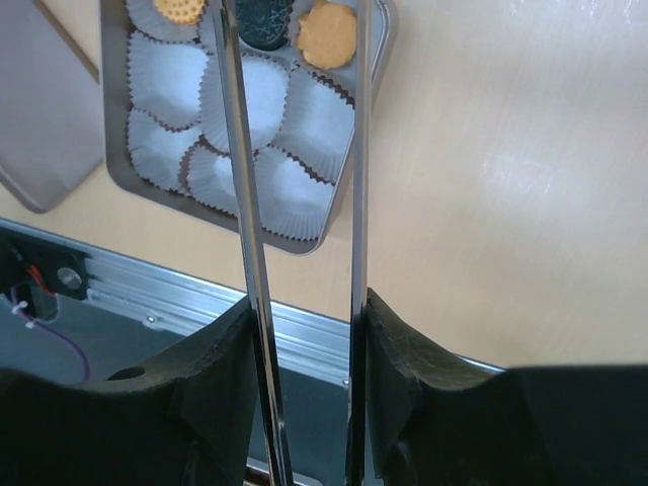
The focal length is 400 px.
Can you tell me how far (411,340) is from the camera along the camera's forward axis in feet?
0.306

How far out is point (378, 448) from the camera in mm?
91

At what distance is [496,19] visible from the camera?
9.81 inches

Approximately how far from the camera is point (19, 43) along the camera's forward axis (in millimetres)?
334

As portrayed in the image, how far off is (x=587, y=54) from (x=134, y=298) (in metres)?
0.475

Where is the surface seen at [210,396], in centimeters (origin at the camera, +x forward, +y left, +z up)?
(7.4, 2.2, -2.8)

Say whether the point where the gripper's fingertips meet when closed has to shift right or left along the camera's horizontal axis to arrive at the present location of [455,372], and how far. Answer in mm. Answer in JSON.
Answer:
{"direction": "right", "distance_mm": 29}

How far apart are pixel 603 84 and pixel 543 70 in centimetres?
3.8

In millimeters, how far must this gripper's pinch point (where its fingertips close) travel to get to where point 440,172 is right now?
196

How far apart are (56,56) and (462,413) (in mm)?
417

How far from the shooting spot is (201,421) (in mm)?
70

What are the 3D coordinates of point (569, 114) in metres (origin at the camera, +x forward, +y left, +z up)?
(0.264, -0.163, 0.088)

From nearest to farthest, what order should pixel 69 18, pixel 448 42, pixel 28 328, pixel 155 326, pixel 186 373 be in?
pixel 186 373 → pixel 448 42 → pixel 69 18 → pixel 155 326 → pixel 28 328

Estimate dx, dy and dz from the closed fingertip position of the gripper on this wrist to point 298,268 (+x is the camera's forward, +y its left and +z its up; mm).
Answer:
(235, 21, -3)

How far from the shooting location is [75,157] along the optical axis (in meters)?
0.381

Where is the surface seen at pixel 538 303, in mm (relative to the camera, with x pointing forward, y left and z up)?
(338, -181, -49)

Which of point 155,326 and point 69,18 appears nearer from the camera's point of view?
point 69,18

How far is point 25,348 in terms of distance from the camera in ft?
1.852

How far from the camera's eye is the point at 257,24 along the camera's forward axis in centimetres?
27.2

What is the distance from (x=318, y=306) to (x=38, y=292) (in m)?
0.364

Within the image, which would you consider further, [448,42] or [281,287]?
[281,287]

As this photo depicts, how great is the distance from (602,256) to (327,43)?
258mm

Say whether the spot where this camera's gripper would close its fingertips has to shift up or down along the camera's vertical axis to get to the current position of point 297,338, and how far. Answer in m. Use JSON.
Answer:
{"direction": "down", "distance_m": 0.080}

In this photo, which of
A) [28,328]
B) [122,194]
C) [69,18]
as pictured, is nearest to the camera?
[69,18]

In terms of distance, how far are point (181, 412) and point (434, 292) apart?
0.323 m

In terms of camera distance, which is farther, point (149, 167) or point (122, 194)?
point (122, 194)

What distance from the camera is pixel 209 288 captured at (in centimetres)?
42.3
